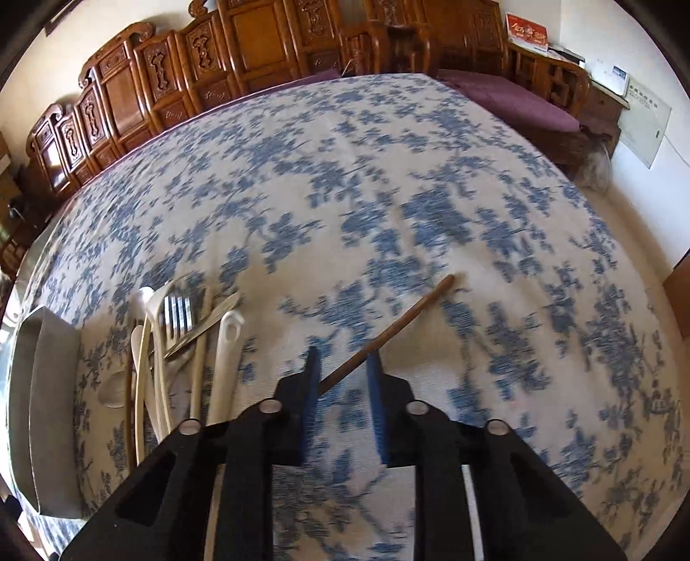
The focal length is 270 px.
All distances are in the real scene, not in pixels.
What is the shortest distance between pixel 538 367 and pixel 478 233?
10.0 cm

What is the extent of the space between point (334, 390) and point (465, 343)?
7.4 cm

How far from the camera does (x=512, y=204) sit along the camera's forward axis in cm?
18.1

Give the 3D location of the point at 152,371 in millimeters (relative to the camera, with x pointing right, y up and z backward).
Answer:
(-128, -54, -139)

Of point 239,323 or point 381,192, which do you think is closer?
point 239,323

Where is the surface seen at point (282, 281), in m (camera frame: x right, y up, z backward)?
(-0.039, 0.007, -0.167)

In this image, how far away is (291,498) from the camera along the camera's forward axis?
100mm

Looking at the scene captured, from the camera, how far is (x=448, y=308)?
14.3 centimetres

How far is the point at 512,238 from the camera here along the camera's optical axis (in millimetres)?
163

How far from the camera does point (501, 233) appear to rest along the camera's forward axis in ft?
0.546

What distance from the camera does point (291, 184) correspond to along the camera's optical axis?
0.221 meters

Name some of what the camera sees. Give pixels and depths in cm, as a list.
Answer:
- thin brown stick (400, 325): 14.1 cm

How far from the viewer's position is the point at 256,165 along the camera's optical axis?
25.1cm

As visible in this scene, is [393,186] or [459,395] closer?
[459,395]

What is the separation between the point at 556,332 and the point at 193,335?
9.07 inches

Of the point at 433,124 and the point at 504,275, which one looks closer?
the point at 504,275

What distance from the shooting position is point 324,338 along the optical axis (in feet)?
0.470

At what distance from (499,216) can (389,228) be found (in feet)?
0.295
